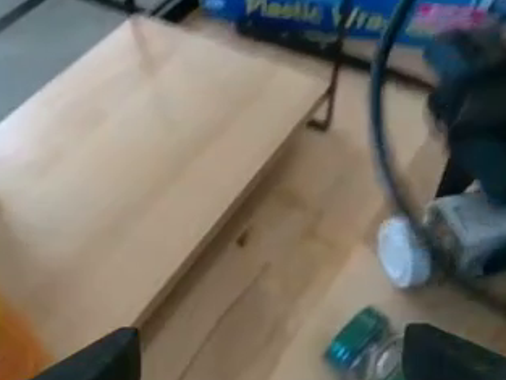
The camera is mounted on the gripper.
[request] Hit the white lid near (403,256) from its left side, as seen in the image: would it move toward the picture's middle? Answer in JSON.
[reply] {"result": "no"}
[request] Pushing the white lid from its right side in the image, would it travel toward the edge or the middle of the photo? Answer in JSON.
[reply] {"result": "the middle"}
